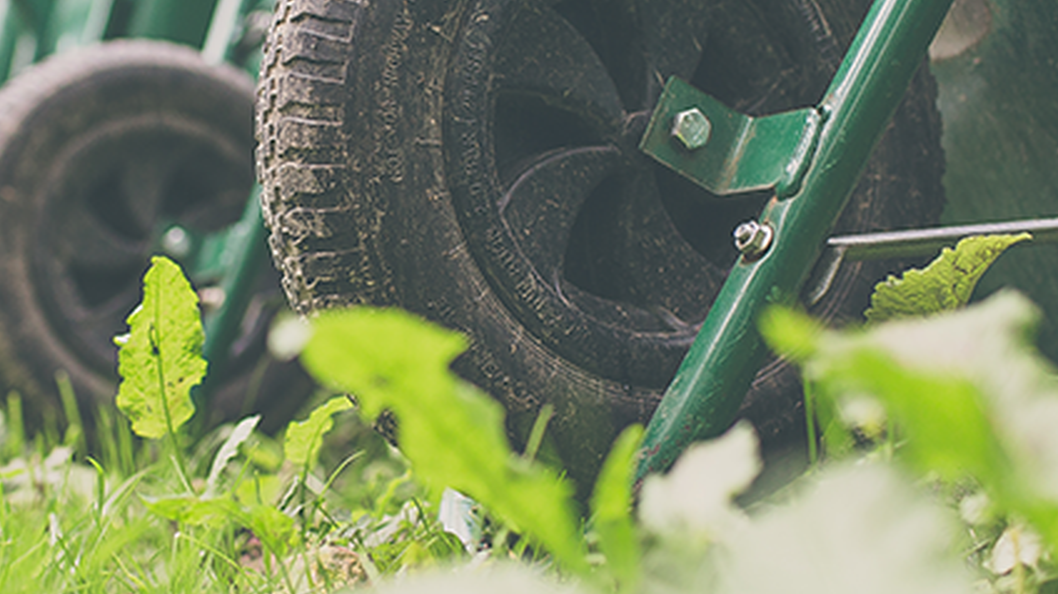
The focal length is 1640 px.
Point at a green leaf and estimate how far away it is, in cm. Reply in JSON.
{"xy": [442, 423], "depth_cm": 59.1}
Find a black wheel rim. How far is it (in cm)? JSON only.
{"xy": [595, 113], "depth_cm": 84.1}
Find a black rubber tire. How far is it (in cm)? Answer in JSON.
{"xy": [557, 83], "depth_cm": 83.4}
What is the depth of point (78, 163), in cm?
129.6
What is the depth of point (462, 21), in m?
0.798
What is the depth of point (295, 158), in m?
0.784
